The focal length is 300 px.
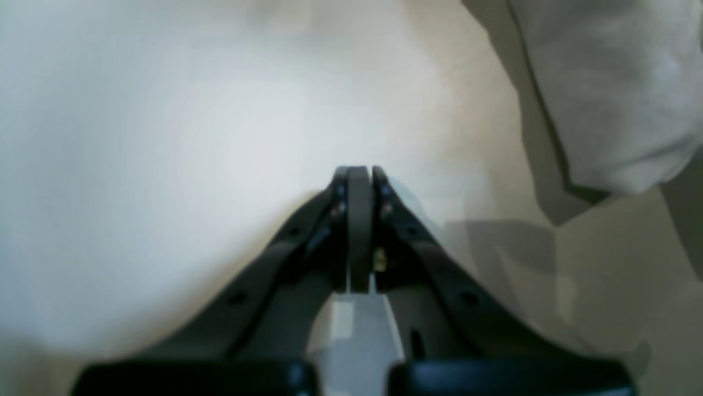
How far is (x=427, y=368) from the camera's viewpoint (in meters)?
0.04

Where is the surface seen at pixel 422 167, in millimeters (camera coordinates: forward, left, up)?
(126, -27, 14)

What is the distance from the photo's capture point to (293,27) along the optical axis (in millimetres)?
127

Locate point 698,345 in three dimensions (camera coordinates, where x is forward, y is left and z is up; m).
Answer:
(0.122, -0.145, -0.061)

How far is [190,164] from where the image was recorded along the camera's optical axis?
134mm

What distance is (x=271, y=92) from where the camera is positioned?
129 mm

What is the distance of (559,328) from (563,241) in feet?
0.12

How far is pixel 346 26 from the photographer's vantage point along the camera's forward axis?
0.410 ft

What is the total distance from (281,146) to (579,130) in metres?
0.11

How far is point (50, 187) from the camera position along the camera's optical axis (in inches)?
5.52

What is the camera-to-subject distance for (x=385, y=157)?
0.418 ft

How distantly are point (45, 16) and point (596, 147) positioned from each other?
238 millimetres

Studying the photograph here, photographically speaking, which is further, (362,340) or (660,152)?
(362,340)

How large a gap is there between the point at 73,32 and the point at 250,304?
164 mm

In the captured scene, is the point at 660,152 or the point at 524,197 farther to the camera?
the point at 524,197

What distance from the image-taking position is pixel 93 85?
0.14 meters

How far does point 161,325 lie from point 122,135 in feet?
0.30

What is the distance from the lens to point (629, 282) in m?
0.12

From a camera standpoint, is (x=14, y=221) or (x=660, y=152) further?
(x=14, y=221)

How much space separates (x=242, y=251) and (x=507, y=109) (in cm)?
12.9

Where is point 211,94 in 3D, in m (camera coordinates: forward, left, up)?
(0.131, 0.065, 0.047)
